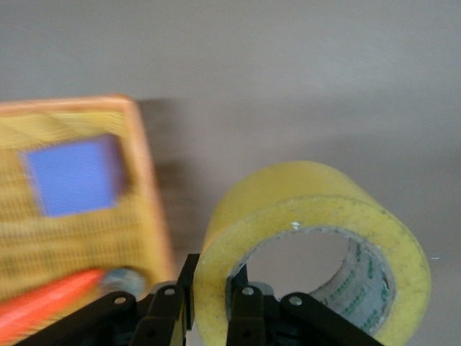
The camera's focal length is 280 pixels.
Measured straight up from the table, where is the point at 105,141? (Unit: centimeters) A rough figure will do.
5 centimeters
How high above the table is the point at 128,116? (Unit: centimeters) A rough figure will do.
7 centimeters
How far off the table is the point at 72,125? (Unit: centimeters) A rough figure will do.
3 centimeters
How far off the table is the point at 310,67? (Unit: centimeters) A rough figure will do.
0 centimeters
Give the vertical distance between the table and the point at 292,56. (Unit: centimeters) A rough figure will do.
0 centimeters
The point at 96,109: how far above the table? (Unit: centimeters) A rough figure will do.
6 centimeters
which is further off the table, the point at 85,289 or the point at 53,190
the point at 53,190
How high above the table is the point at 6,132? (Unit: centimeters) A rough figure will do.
3 centimeters
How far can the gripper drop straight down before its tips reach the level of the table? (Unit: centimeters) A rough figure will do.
17 centimeters
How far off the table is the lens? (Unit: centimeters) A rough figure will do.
32 centimeters
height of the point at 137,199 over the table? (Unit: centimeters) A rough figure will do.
2 centimeters
